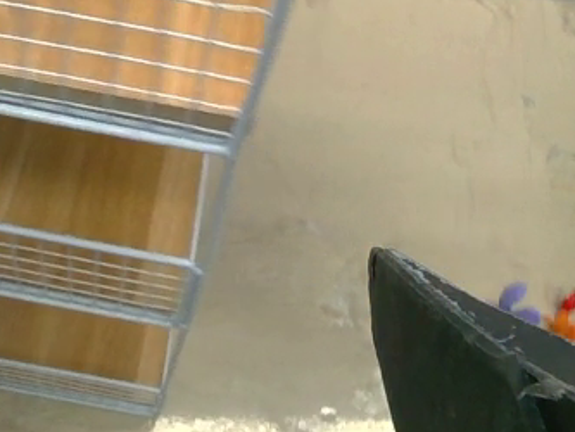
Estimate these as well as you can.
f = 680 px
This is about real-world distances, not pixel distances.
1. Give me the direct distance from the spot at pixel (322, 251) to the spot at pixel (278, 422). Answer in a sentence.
The spot at pixel (322, 251) and the spot at pixel (278, 422) are 0.165 m apart.
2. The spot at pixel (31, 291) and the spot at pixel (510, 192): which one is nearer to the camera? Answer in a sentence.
Of the spot at pixel (31, 291) and the spot at pixel (510, 192), nearest the camera position is the spot at pixel (31, 291).
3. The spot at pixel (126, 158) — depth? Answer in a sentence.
From the lens, the spot at pixel (126, 158) is about 0.371 m away.
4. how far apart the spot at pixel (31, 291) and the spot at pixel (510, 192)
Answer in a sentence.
Measured in 3D, the distance from the spot at pixel (31, 291) to the spot at pixel (510, 192) is 0.556 m.
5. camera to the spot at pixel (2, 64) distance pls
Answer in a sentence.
The camera is separated from the spot at pixel (2, 64) by 0.186 m.
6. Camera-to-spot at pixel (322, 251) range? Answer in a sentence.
The range from the camera to the spot at pixel (322, 251) is 0.662 m.
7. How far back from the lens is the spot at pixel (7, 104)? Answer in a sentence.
Measured from the camera, the spot at pixel (7, 104) is 0.194 m away.
